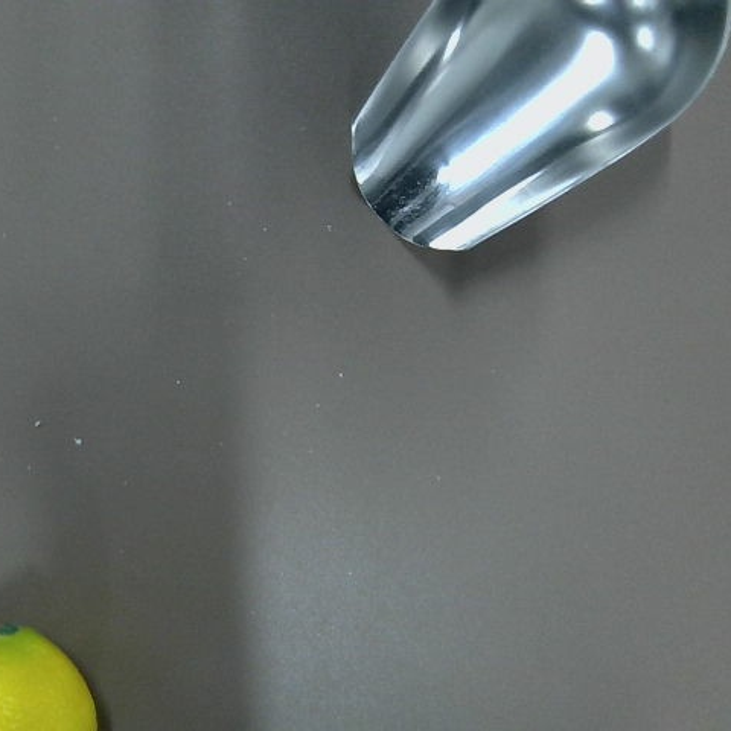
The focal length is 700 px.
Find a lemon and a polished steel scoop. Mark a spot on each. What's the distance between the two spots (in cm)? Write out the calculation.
Lemon: pixel (15, 684), depth ≈ 27.3 cm
Polished steel scoop: pixel (506, 99), depth ≈ 27.6 cm
Offset across the image ≈ 29.7 cm
Depth offset = 27.6 - 27.3 = 0.3 cm
Distance = sqrt(offset across the image^2 + depth offset^2) = sqrt(29.7^2 + 0.3^2) = 29.7 cm
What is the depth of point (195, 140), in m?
0.304
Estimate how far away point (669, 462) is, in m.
0.306
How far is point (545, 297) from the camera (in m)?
0.303
